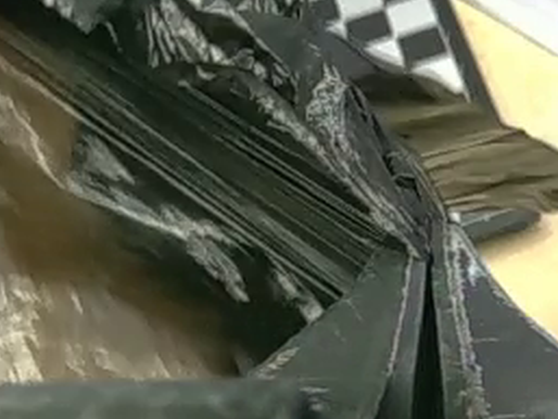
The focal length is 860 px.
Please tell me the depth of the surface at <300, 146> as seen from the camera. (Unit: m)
Around 0.141 m
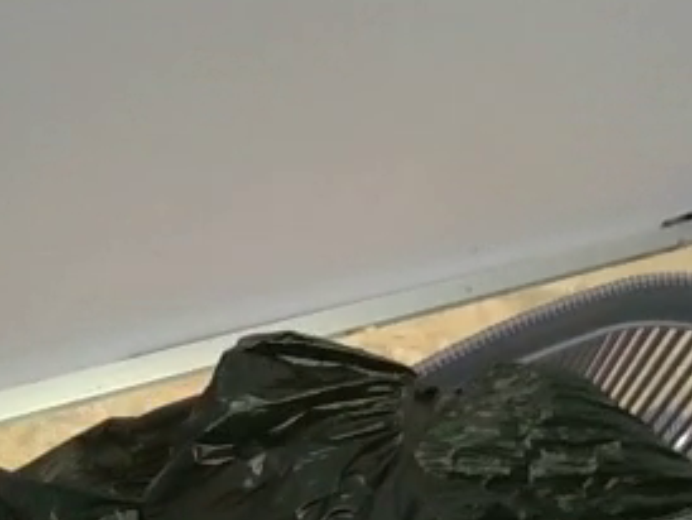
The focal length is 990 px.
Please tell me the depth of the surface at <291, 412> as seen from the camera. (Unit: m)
Around 0.160 m
